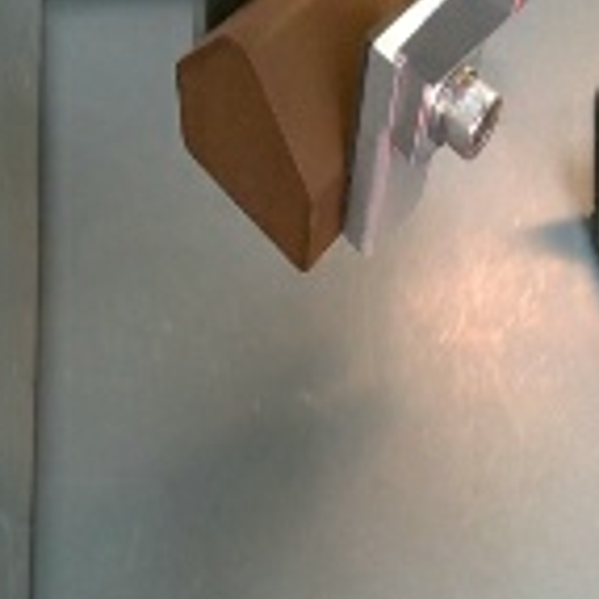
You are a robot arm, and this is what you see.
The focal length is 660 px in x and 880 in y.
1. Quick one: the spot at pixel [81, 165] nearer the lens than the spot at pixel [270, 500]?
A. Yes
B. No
B.
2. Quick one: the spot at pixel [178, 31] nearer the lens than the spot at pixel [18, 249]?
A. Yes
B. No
B.
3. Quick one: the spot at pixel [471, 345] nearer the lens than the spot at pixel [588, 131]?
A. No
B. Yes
B.
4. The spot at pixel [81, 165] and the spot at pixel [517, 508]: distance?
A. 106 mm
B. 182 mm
B.
